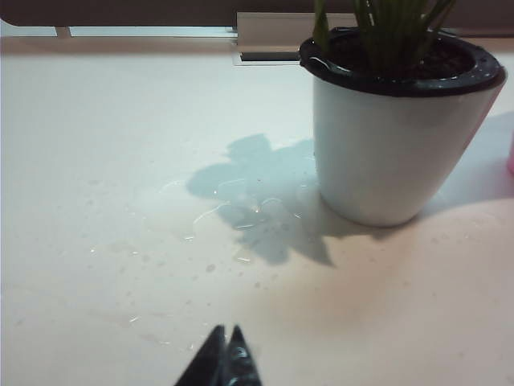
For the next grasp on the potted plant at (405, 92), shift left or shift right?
Right for the potted plant at (405, 92).
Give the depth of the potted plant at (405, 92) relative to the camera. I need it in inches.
It's 8.3 inches away.
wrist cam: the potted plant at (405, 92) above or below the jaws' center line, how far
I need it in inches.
1.1 inches up relative to the gripper axis.
